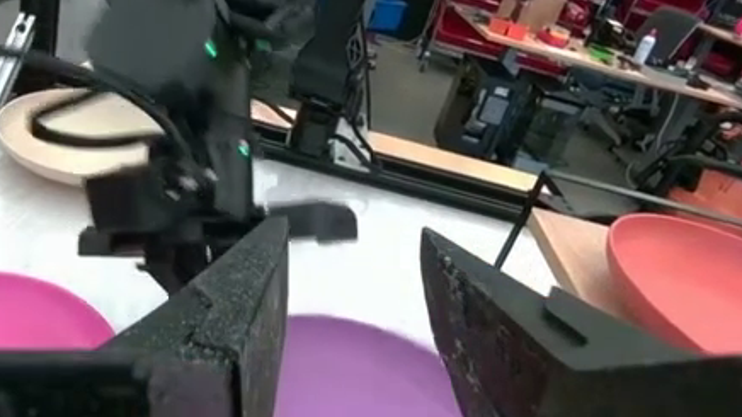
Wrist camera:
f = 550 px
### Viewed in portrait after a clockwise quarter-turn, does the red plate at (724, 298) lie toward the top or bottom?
bottom

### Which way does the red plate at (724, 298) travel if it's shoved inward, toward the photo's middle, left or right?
left

